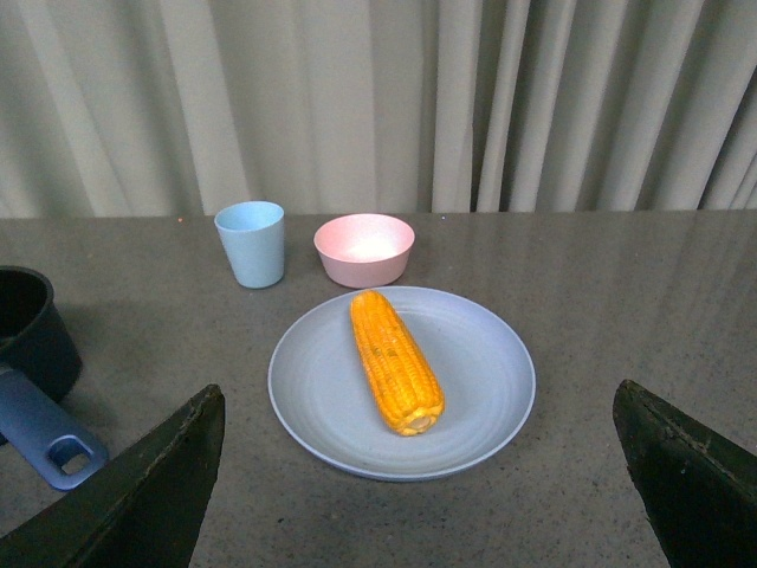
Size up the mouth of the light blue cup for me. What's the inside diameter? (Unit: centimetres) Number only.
7.0
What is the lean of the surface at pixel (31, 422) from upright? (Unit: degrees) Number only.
88
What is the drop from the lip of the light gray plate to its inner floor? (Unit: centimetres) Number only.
2.3
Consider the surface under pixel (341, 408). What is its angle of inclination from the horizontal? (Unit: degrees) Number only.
1
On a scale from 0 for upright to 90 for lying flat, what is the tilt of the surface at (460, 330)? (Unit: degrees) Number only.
56
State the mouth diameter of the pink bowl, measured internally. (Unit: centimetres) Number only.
11.5
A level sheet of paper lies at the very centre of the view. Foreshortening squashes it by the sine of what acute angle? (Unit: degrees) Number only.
33
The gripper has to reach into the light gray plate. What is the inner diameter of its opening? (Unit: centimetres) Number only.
20.8
